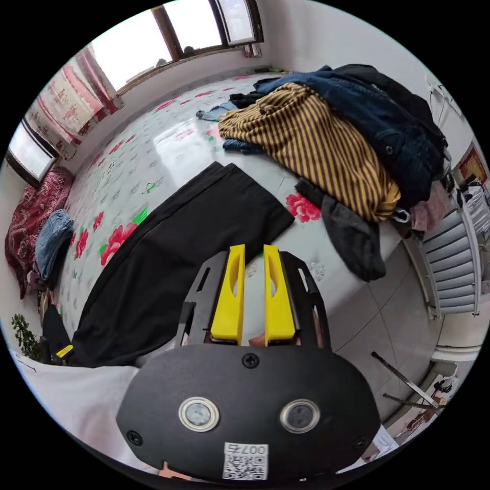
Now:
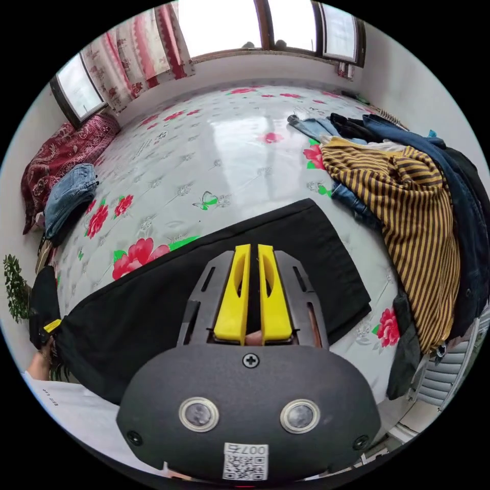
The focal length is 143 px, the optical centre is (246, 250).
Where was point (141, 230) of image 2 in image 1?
[114, 225]
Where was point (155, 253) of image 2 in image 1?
[126, 231]
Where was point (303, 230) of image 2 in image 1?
[205, 174]
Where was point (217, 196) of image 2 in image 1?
[154, 182]
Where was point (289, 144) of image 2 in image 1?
[197, 133]
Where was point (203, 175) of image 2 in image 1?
[145, 175]
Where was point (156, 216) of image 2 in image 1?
[122, 212]
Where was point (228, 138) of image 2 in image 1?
[157, 147]
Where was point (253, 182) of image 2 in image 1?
[174, 165]
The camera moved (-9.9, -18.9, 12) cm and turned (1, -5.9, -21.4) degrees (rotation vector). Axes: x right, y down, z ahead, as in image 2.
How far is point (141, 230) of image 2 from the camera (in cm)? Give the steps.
In image 1: (114, 225)
Lens distortion: too large to triangulate
Depth by eye: about 30.4 cm
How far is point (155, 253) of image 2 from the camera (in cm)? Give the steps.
In image 1: (126, 231)
Lens distortion: too large to triangulate
Depth by eye: about 27.4 cm
